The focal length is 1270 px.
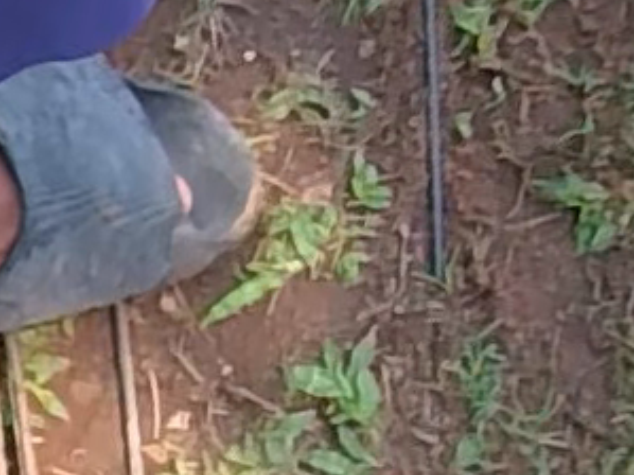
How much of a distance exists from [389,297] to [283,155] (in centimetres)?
8.2

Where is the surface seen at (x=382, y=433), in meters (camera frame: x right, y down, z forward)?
(0.029, 0.086, 0.557)

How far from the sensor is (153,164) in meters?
0.530

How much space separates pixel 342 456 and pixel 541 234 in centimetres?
13.9

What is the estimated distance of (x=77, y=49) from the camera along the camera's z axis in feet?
1.090

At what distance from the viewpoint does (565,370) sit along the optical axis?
0.575 m

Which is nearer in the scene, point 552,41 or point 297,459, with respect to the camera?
point 297,459

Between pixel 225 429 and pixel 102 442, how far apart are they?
0.055m

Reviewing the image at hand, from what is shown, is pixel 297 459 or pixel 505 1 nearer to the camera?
pixel 297 459

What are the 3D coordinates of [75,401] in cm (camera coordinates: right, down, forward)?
(-10.9, 7.4, 56.4)

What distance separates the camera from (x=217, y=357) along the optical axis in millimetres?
570

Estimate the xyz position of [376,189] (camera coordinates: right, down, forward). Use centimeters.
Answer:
(2.7, -2.2, 58.7)

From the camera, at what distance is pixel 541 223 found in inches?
23.39

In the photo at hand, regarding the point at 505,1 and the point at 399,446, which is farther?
the point at 505,1

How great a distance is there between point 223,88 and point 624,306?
209 mm

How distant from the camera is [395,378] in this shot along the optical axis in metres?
0.564

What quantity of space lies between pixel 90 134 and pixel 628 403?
0.860ft

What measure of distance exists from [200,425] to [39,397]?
0.243ft

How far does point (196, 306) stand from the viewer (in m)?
0.575

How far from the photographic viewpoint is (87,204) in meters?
0.501

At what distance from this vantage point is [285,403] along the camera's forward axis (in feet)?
1.846
